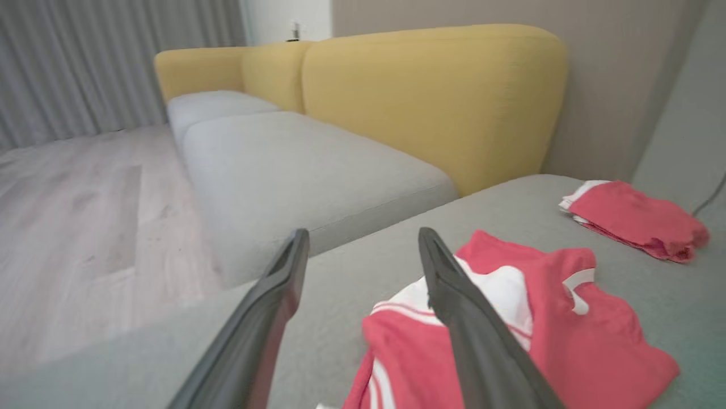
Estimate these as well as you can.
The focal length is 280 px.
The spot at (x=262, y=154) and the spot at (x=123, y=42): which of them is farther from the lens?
The spot at (x=123, y=42)
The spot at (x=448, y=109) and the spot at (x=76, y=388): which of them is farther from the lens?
The spot at (x=448, y=109)
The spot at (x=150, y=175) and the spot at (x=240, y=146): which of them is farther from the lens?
The spot at (x=150, y=175)
